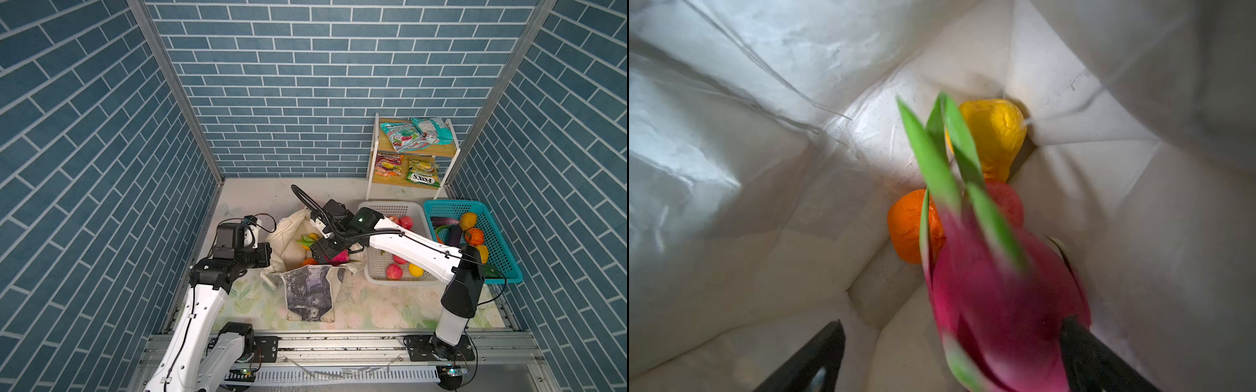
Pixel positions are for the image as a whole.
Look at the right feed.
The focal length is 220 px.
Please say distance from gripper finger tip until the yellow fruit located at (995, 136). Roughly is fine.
roughly 5 in
